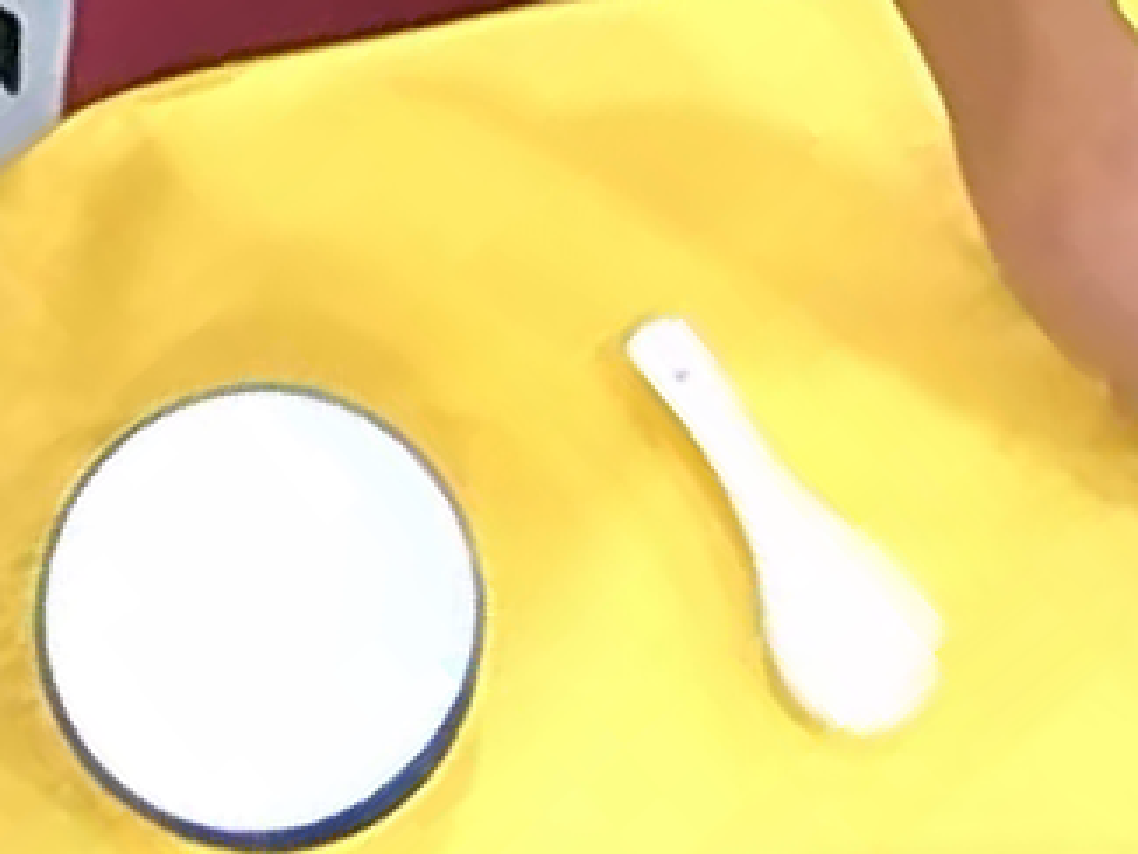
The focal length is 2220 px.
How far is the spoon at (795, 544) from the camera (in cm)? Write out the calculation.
Edge pixels: (623, 344), (923, 705)
True span parallel to the image plane ≈ 14.2 cm
Span in pixels = √((923 − 623)² + (705 − 344)²) = 469 px
Depth = focal length × true span / span in pixels = 2220 × 14.2 / 469 = 67.2 cm
